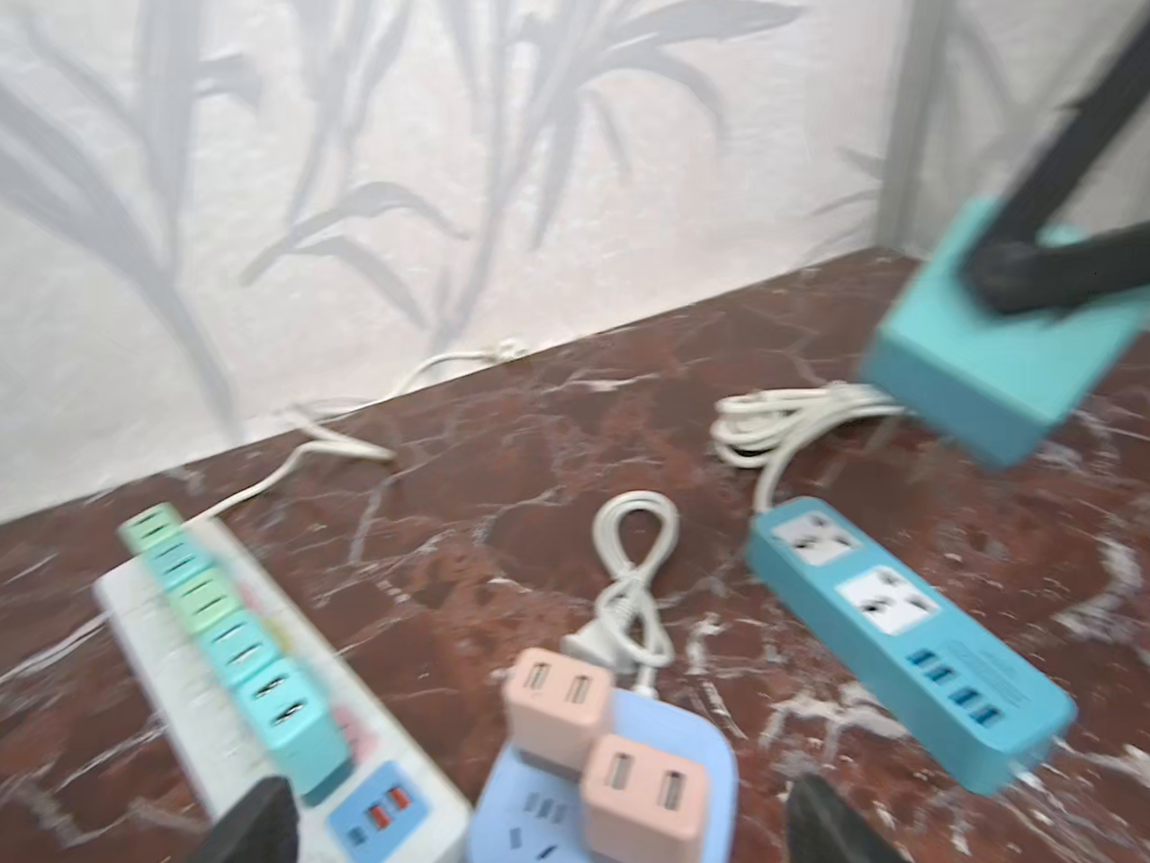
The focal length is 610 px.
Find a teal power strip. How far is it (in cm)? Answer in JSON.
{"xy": [973, 701], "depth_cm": 26.2}
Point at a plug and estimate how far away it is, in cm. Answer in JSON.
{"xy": [553, 689], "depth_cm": 23.9}
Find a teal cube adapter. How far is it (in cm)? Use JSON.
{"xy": [991, 374], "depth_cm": 13.5}
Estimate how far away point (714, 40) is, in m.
0.610
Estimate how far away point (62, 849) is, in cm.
29.4
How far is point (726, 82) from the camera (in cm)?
63.5
